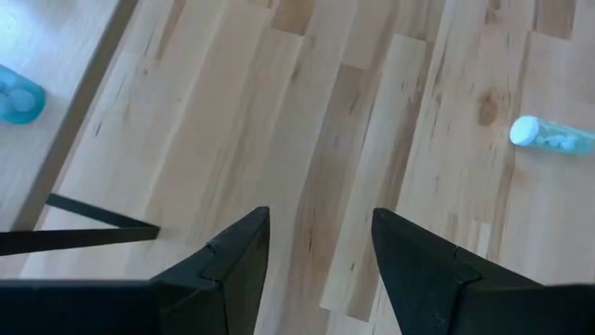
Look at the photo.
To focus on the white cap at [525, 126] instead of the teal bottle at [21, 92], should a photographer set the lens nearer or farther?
farther
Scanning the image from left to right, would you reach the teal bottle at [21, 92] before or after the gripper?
before
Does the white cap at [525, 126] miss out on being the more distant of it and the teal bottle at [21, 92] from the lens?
no
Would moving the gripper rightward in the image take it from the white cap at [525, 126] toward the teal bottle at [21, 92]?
no
